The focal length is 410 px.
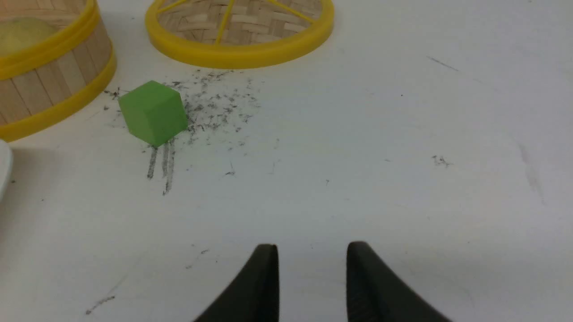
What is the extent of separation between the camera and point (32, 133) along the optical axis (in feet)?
1.120

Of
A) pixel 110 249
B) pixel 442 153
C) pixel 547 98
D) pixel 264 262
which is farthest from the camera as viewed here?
pixel 547 98

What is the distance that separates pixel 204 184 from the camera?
297mm

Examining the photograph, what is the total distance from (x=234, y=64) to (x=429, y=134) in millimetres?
204

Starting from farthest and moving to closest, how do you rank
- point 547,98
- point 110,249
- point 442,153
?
point 547,98 > point 442,153 > point 110,249

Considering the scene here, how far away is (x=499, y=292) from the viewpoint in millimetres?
232

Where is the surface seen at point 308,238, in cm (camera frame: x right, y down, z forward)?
(0.9, 4.5, 26.1)

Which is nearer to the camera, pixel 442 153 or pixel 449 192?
pixel 449 192

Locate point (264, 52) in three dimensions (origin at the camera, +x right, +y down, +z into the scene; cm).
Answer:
(-3.1, -11.8, 41.1)

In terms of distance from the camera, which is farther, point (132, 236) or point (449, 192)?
point (449, 192)

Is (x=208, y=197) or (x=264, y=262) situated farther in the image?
(x=208, y=197)

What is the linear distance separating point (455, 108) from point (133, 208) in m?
0.279

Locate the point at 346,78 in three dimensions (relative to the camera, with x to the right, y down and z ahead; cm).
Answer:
(5.1, -8.9, 40.2)

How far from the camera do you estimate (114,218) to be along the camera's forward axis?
275 millimetres

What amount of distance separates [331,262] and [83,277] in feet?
0.483

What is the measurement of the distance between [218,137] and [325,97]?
10.8cm

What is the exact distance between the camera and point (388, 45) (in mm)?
452

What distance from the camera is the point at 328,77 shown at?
40.5 centimetres

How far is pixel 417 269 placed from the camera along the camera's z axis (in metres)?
0.243

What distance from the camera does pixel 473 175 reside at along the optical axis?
0.300 m

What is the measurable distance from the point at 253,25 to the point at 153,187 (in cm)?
22.3

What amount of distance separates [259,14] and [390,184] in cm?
25.8

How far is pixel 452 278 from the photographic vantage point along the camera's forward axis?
0.783 ft
